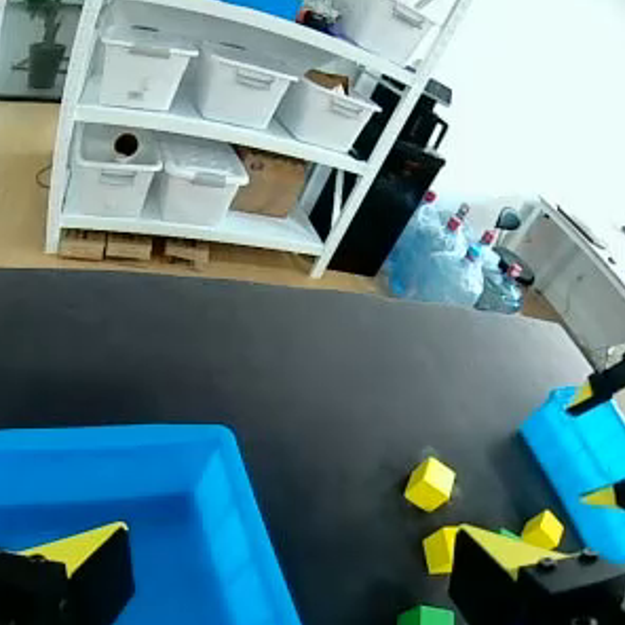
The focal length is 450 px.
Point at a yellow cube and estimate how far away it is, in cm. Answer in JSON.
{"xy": [427, 493], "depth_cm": 35.2}
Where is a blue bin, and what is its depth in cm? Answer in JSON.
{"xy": [592, 450], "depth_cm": 40.5}
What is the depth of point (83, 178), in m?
1.237
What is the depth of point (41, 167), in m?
1.702
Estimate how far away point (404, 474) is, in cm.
38.0
